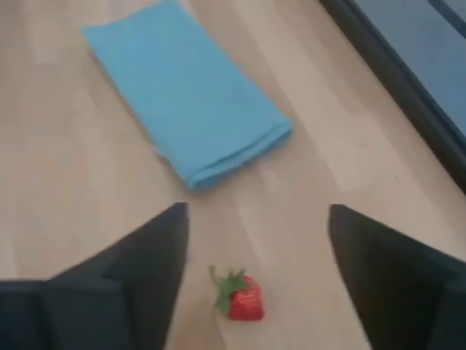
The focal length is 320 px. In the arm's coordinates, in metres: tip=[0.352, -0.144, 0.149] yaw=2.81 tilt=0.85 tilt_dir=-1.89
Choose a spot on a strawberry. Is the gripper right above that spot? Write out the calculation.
Strawberry: at (241, 297)
Going straight down, the gripper lands at: (243, 284)
Error right in the image: about -0.002 m
Error up in the image: about -0.009 m
Image right, in the arm's axes = (cos(yaw), sin(yaw)) = (cos(2.81), sin(2.81)) = (-0.946, 0.326)
Image up, in the arm's axes = (-sin(yaw), cos(yaw)) = (-0.326, -0.946)
Move = error right * image right + error up * image up = -0.002 * (-0.946, 0.326) + (-0.009) * (-0.326, -0.946) = (0.005, 0.008) m
Goal = tip + move = (0.352, -0.144) + (0.005, 0.008) = (0.357, -0.136) m
Length of the move = sqrt(0.005^2 + 0.008^2) = 0.009 m
Lined up (within 0.02 m)? 0.009 < 0.02, so yes
